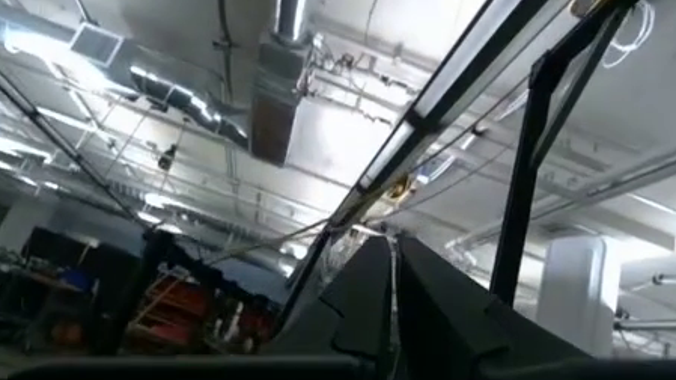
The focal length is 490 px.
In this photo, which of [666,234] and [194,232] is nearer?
[666,234]

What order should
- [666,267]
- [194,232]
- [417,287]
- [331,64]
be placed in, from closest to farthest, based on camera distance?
[417,287]
[331,64]
[666,267]
[194,232]

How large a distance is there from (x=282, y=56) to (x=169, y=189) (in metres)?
2.85

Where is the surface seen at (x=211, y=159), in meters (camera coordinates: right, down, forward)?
(-1.042, -0.257, 4.046)

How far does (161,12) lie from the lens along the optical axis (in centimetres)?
249.7

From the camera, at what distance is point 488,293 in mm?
77

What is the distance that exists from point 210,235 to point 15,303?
1.72 metres

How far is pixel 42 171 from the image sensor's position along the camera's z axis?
473.3 cm

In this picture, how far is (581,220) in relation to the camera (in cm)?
301.6

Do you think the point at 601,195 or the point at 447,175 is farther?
the point at 447,175

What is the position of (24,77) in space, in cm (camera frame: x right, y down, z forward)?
(-233.9, -83.9, 363.7)

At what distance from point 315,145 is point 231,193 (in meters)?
1.61

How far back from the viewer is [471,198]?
319.6 centimetres

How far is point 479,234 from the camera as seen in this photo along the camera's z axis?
12.117 feet

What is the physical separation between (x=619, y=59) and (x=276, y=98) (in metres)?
1.65

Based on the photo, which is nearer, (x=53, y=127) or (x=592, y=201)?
(x=592, y=201)

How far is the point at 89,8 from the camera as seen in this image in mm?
2653

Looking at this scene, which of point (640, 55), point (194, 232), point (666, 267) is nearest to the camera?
point (640, 55)

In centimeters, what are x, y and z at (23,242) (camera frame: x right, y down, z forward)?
(-286.5, 47.1, 449.2)

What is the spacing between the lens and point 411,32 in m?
2.06

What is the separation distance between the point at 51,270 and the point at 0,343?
0.69 m

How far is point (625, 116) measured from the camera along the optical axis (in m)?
2.12

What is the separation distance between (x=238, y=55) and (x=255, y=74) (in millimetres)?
216
